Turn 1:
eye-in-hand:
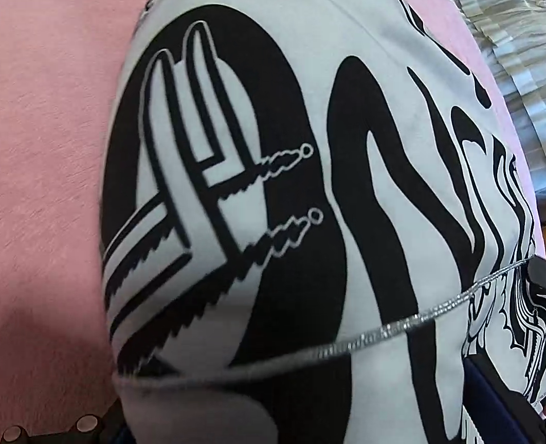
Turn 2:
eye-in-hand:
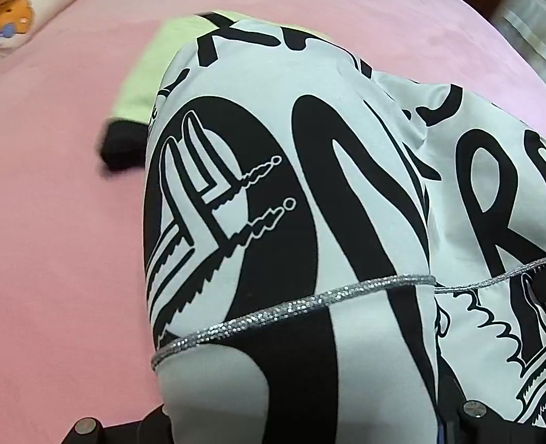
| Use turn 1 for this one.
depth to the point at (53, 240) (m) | 0.077 |
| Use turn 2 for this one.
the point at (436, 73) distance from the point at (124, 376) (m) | 0.687 |
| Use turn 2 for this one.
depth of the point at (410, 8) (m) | 0.730 |
